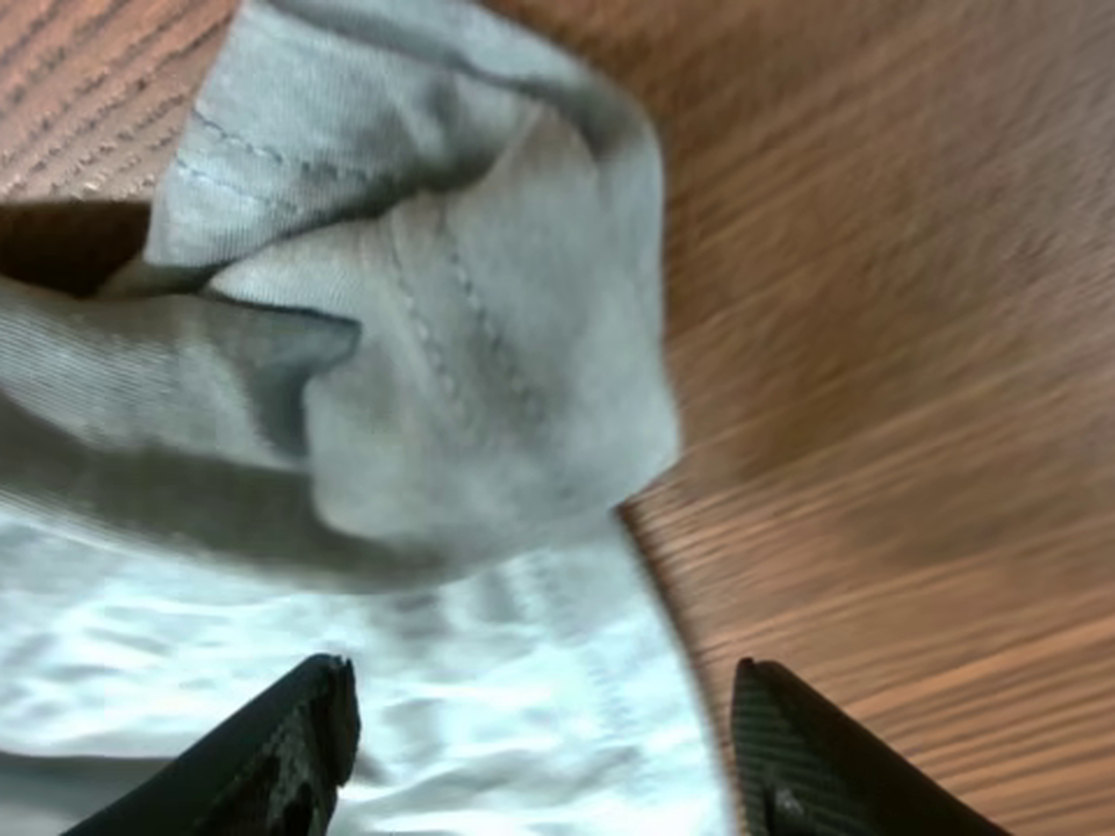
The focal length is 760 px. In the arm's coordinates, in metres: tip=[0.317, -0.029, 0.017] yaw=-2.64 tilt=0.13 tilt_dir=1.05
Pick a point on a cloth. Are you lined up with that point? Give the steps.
Cloth: pixel (279, 456)
Spot straight below the gripper: (562, 562)
Error right in the image ≈ -0.036 m
Error up in the image ≈ 0.024 m
Image right, in the arm's axes = (cos(yaw), sin(yaw)) = (cos(-2.64), sin(-2.64)) = (-0.877, -0.481)
Image up, in the arm's axes = (-sin(yaw), cos(yaw)) = (0.481, -0.877)
Move = error right · image right + error up · image up = -0.036 · (-0.877, -0.481) + 0.024 · (0.481, -0.877) = (0.043, -0.004) m
Goal = tip + move = (0.317, -0.029) + (0.043, -0.004) = (0.360, -0.033) m
Length of the move = √(0.043² + (-0.004)²) = 0.043 m
Lined up (within 0.02 m)? 0.043 ≥ 0.02, so no
